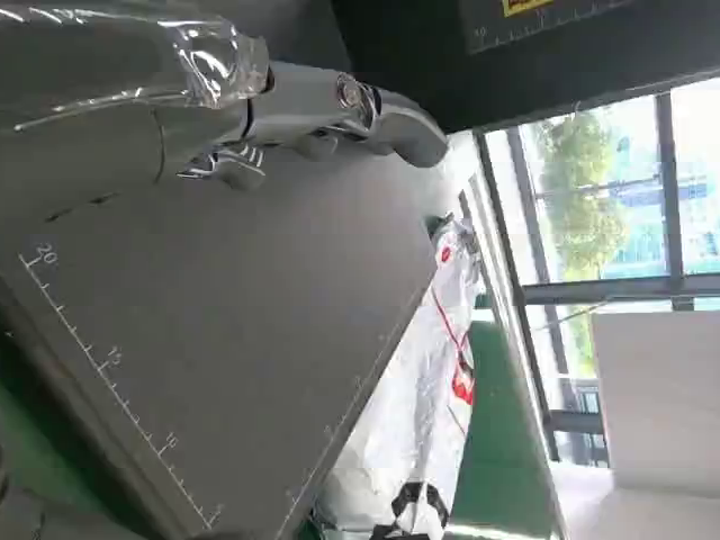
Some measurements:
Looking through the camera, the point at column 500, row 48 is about 0.337 m away.
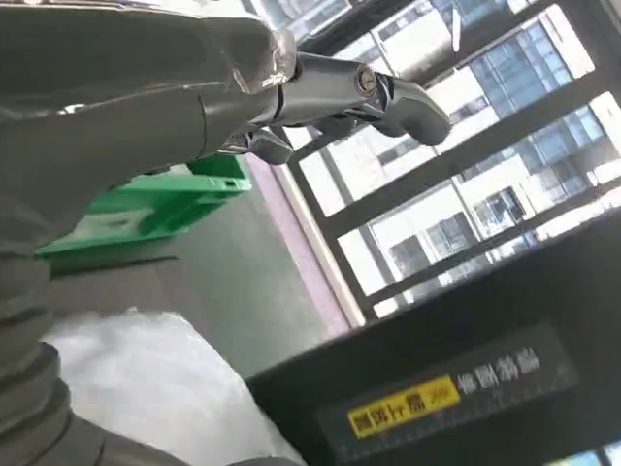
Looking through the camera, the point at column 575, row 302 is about 0.268 m away.
